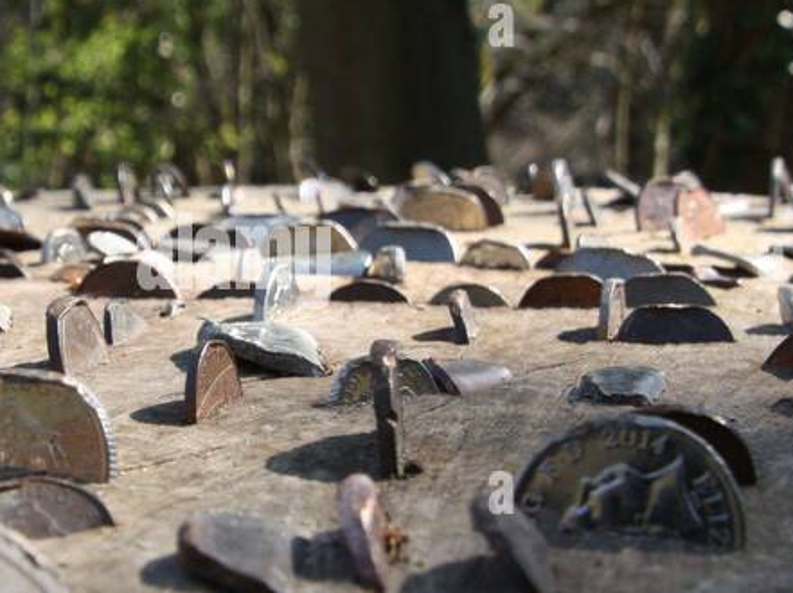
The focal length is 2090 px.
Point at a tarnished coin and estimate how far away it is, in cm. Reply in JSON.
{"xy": [632, 486], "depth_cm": 23.9}
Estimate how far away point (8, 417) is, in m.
0.271
